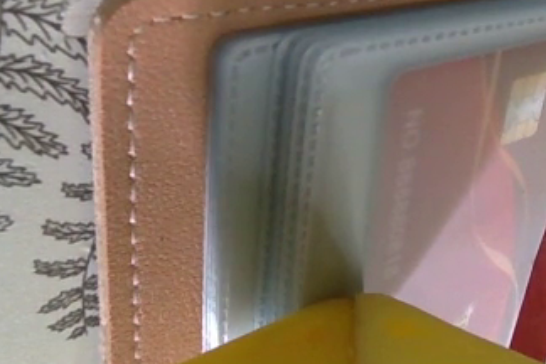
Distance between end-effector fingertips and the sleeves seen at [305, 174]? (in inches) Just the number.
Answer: 1.2
